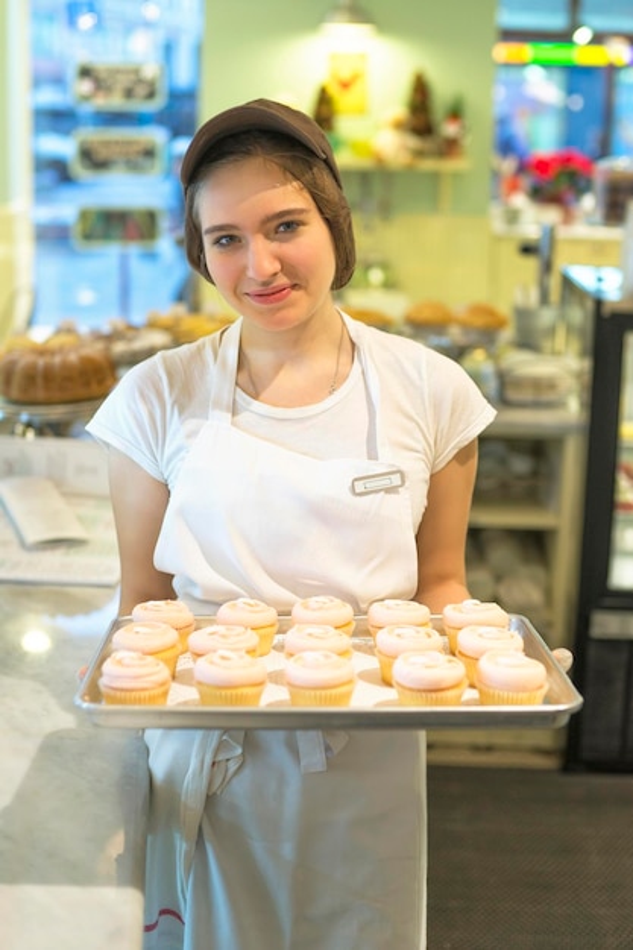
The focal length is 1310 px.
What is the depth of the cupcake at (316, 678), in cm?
143.5
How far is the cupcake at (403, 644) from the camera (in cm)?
151.5
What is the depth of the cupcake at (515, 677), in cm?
142.9
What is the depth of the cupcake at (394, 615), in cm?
159.8
